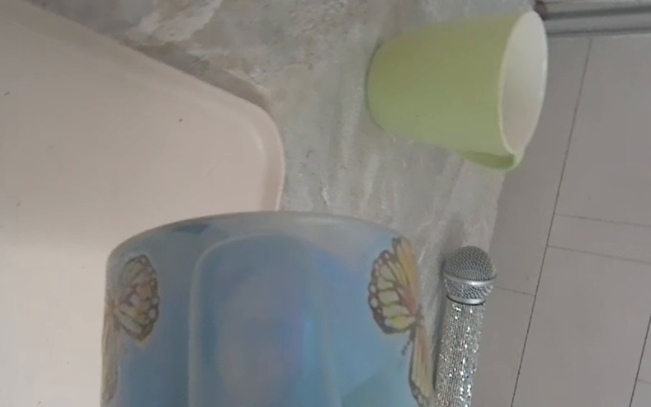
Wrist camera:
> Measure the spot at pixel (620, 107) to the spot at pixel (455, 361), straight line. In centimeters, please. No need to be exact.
34cm
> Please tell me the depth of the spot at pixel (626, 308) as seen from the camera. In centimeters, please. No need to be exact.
64cm
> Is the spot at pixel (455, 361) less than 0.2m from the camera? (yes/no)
No
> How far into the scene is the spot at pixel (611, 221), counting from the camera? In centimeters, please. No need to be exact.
66cm
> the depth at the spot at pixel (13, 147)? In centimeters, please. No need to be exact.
21cm
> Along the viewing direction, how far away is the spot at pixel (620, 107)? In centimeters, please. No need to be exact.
68cm
